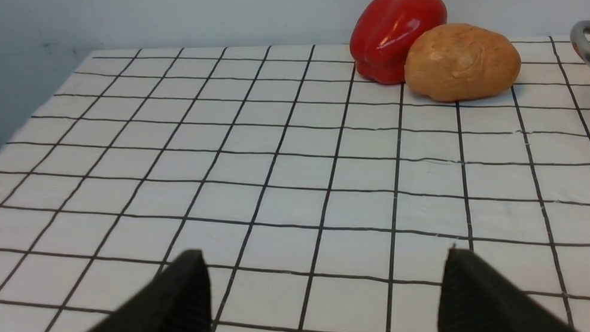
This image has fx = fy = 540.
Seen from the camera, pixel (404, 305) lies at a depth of 12 inches.
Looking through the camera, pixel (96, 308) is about 12 inches away.
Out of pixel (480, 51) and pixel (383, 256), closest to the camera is pixel (383, 256).
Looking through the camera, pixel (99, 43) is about 24 inches away.
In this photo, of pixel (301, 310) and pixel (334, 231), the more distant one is pixel (334, 231).
